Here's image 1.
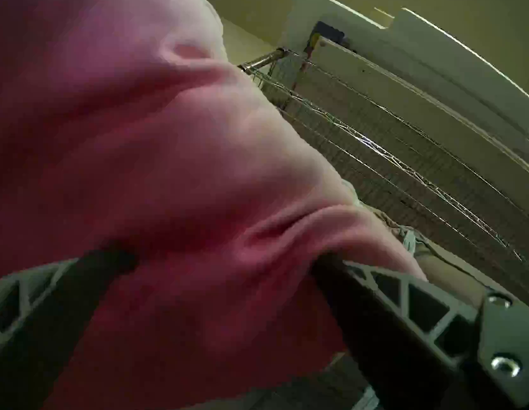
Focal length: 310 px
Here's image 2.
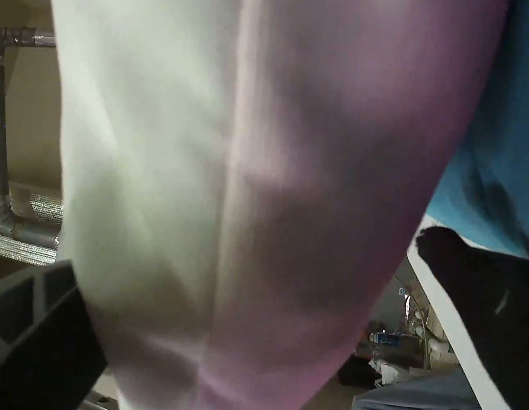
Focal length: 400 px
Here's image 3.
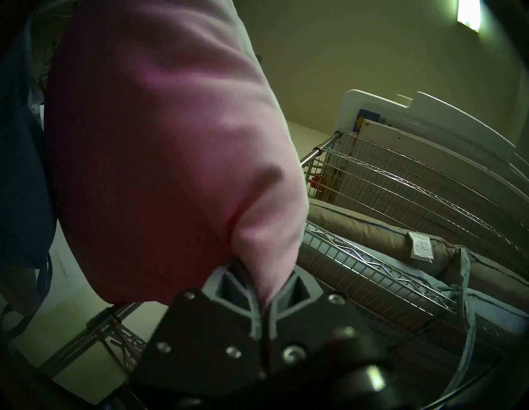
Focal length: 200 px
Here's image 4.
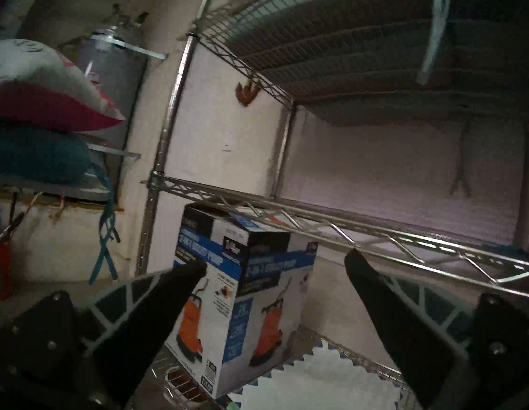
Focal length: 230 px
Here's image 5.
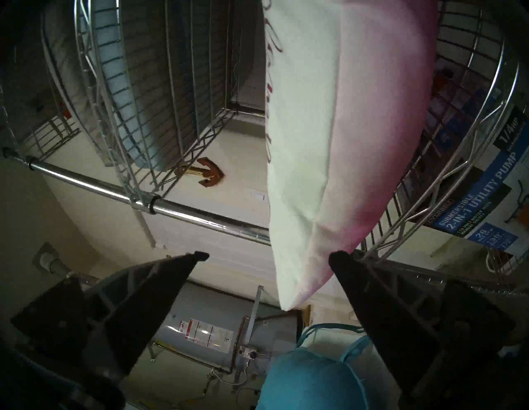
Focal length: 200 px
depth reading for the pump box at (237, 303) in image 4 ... 362 mm
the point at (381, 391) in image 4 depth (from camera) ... 391 mm
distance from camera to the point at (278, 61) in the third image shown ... 2040 mm
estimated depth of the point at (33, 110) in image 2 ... 2417 mm
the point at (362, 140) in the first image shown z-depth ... 713 mm
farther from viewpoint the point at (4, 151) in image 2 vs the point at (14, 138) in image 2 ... the point at (14, 138) in image 2
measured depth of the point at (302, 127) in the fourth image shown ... 954 mm
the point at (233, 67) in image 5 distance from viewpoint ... 537 mm
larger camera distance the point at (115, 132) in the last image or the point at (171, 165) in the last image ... the point at (171, 165) in the last image
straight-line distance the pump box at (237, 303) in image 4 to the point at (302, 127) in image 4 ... 793 mm
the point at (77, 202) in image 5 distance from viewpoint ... 1520 mm
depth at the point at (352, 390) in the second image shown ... 1664 mm
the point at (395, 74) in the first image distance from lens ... 879 mm
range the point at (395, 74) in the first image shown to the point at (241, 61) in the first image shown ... 1214 mm
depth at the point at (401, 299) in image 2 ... 1636 mm
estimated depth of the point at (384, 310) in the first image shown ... 80 mm
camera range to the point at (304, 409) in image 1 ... 802 mm
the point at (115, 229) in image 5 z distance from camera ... 1658 mm
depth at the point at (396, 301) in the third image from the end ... 384 mm
